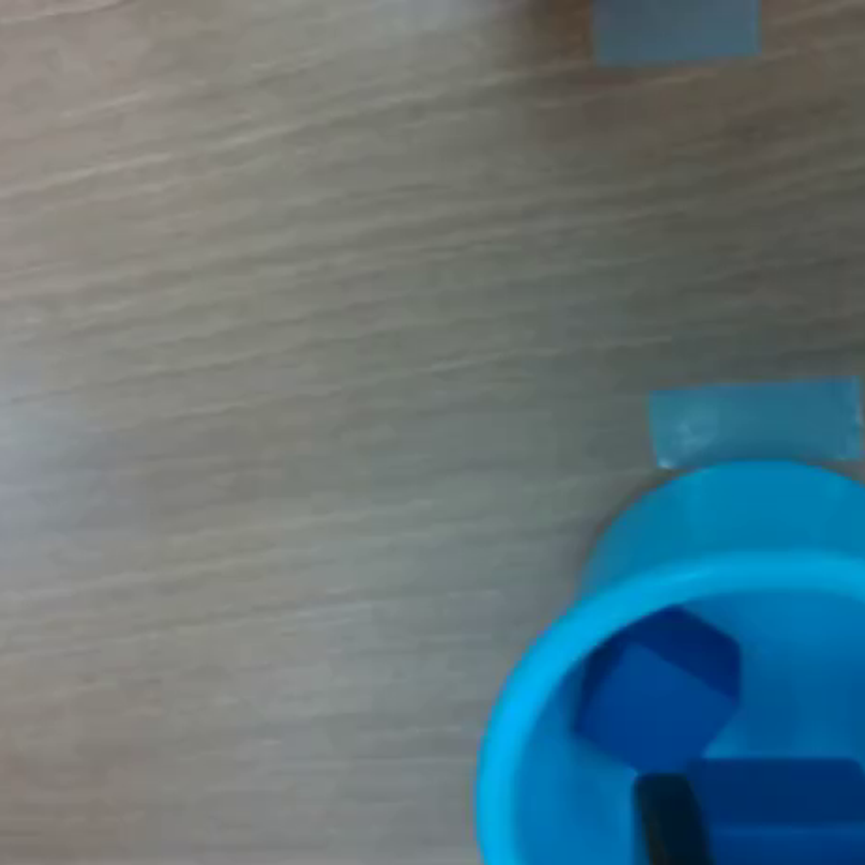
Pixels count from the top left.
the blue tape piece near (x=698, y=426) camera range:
24.5 centimeters
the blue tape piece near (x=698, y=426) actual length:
4.4 centimeters
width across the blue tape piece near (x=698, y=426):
1.5 centimeters
